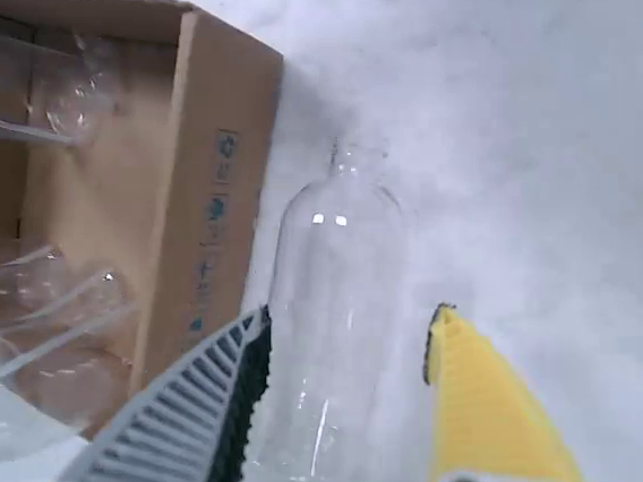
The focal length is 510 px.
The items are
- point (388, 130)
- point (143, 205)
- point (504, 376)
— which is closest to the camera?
point (504, 376)

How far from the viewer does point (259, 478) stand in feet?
0.744

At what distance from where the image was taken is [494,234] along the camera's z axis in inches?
6.94

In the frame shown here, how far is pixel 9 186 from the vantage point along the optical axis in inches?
10.09

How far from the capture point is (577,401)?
0.166 m

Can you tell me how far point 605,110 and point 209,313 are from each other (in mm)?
150

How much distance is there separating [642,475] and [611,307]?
0.172 feet

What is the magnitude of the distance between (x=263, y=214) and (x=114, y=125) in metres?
0.092

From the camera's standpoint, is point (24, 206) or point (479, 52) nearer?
point (479, 52)

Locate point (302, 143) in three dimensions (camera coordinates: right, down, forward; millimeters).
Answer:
(-8, -40, 211)

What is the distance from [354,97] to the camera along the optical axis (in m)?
0.200

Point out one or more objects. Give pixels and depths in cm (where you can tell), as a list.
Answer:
- cardboard box [214, 190]: 17.6 cm
- clear bottle [334, 315]

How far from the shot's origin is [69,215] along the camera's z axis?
265 mm

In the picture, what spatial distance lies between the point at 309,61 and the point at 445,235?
90mm

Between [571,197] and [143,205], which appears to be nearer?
[571,197]

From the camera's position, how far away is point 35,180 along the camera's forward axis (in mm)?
266

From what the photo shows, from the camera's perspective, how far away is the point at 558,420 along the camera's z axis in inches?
6.61

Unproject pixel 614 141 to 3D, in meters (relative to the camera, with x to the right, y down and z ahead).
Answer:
(0.089, -0.030, 0.157)
